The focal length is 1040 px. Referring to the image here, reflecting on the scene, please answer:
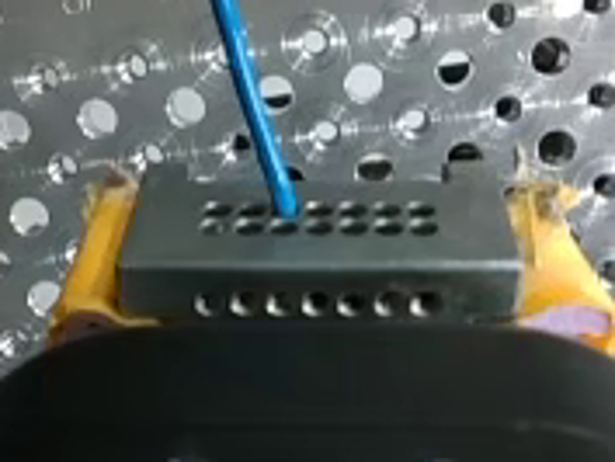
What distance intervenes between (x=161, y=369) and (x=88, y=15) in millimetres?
156

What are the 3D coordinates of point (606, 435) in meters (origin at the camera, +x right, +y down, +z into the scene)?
(0.024, 0.016, 0.082)

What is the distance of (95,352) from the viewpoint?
91 millimetres

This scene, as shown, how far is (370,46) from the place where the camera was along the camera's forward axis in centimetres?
22.9

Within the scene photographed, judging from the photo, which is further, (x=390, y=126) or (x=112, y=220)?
(x=390, y=126)

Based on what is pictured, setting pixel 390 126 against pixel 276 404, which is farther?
pixel 390 126

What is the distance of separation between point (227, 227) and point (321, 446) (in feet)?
0.160

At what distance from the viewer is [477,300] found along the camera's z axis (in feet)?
0.390

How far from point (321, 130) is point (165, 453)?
16.2cm

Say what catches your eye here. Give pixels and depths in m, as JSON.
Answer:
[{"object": "grey connector", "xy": [317, 265], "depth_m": 0.117}]

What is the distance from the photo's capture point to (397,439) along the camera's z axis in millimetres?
80

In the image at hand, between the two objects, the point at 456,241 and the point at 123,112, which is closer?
the point at 456,241

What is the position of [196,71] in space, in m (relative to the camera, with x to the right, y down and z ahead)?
(-0.025, -0.035, 0.231)

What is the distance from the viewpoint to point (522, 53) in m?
0.229

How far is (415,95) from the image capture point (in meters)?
0.232

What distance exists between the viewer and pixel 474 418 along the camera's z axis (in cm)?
8.3

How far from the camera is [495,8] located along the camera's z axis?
228 mm

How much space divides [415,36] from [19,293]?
109 mm
